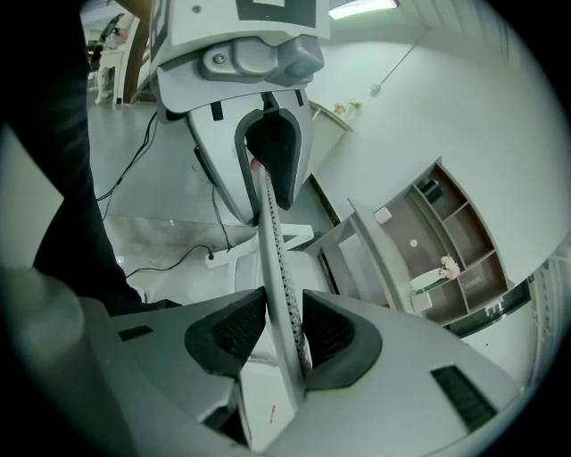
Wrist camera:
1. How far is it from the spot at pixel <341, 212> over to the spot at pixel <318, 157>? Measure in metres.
Approx. 0.580 metres
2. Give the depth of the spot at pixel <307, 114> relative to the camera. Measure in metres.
Approx. 0.100 metres
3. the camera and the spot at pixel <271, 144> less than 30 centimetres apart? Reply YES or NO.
YES
